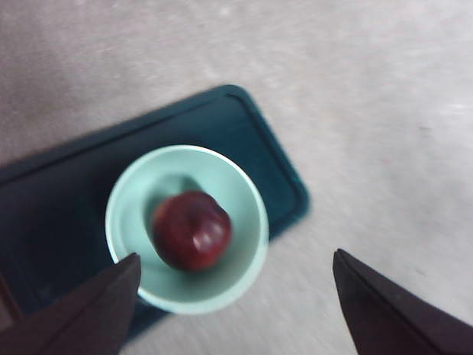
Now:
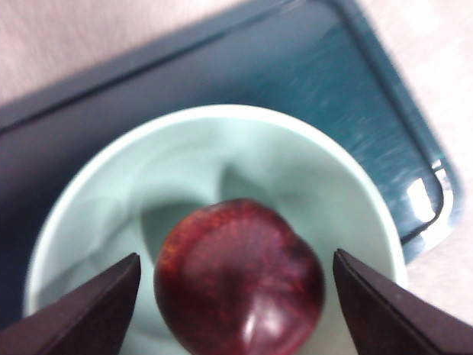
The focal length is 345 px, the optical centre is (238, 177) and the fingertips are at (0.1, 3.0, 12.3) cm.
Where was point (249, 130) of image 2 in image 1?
[196, 157]
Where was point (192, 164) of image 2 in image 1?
[168, 175]
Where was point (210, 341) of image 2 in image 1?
[180, 246]
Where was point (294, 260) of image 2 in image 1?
[218, 213]
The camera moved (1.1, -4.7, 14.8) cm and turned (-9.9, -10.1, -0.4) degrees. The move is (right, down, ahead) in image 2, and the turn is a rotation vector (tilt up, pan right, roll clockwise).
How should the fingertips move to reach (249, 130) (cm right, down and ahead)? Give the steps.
Match in image 1: (196, 157)
Lens distortion: small
Corrected for the turn = (196, 157) rotated by (9.9, 10.1, 0.4) degrees = (257, 96)
Shift in y = 96 - 130 = -34 px
Pixels from centre = 96 - 177 = -81 px
Depth = (focal length · move down - pixels from centre · move ahead) / shift = (345 · (-4.7) - (-81) · 14.8) / (-34) = (-1621.5 - (-1198.8)) / (-34) = -422.7 / (-34) = 12.4 cm
Right of the camera = (x - centre x) · depth / focal length = (249 - 238) · 12.4 / 345 = 0.4 cm
Down from the camera = (y - centre y) · depth / focal length = (130 - 177) · 12.4 / 345 = -1.7 cm
Offset = (right, down, depth) - fingertips = (0.4, -1.7, 12.4) - (0.1, 3.0, 12.3) = (0.3, -4.7, 0.1) cm
Between the fingers? no
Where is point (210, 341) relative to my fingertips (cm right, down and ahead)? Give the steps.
Match in image 1: (180, 246)
Lens distortion: small
Corrected for the turn = (180, 246) rotated by (9.9, 10.1, 0.4) degrees = (242, 185)
Shift in y = 185 - 341 = -156 px
Pixels from centre = 185 - 177 = 8 px
Depth = (focal length · move down - pixels from centre · move ahead) / shift = (345 · (-4.7) - 8 · 14.8) / (-156) = (-1621.5 - 118.4) / (-156) = -1739.9 / (-156) = 11.2 cm
Right of the camera = (x - centre x) · depth / focal length = (210 - 238) · 11.2 / 345 = -0.9 cm
Down from the camera = (y - centre y) · depth / focal length = (341 - 177) · 11.2 / 345 = 5.3 cm
Offset = (right, down, depth) - fingertips = (-0.9, 5.3, 11.2) - (0.1, 3.0, 12.3) = (-1.0, 2.3, -1.1) cm
Between the fingers? maybe
